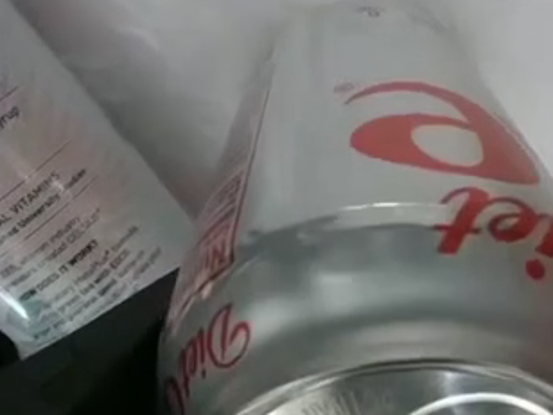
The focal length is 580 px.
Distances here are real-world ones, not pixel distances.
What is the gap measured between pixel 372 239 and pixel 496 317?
0.050 ft

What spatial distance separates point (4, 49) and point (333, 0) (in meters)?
0.08

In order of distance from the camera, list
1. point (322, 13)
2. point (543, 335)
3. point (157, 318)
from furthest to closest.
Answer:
point (322, 13)
point (157, 318)
point (543, 335)

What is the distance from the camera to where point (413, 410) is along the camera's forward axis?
0.06m

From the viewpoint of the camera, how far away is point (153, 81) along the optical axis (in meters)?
0.17

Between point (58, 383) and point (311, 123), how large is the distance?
1.99 inches

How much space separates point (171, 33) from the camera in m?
0.16

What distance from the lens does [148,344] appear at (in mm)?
80

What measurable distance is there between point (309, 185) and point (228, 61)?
0.10 metres

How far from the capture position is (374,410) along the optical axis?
0.06 meters

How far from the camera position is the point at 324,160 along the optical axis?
79mm

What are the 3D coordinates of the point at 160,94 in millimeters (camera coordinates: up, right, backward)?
(33, -33, -169)

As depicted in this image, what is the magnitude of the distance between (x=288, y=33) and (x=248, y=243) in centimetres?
8.8

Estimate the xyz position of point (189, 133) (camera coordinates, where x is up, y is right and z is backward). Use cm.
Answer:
(2.2, -2.6, -17.5)

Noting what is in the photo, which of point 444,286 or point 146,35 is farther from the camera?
point 146,35

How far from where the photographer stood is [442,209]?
6.7 cm

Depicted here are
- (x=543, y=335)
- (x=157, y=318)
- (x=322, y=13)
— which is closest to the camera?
(x=543, y=335)

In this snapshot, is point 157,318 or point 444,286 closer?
point 444,286

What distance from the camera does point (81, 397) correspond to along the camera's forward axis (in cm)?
6.4

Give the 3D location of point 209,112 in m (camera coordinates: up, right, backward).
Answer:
(0.028, -0.019, -0.170)

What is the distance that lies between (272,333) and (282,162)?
2.8 cm

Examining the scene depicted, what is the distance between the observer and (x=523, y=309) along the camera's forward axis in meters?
0.06
